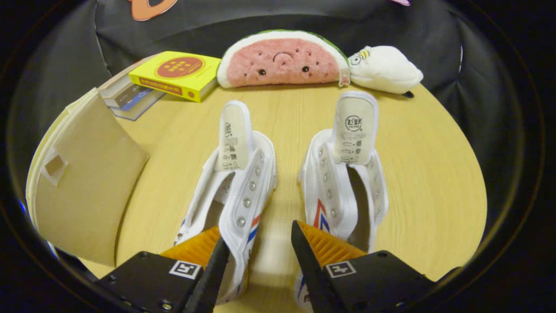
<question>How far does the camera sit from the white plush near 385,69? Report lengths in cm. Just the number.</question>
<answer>26.5</answer>
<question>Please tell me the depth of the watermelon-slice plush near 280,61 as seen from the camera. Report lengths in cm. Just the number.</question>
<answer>29.3</answer>
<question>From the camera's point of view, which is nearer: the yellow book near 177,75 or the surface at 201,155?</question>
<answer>surface at 201,155</answer>
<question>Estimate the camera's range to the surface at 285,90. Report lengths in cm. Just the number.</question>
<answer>34.8</answer>
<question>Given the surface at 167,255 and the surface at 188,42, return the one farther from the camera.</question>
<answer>surface at 188,42</answer>
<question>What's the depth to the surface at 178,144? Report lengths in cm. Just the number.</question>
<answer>26.5</answer>
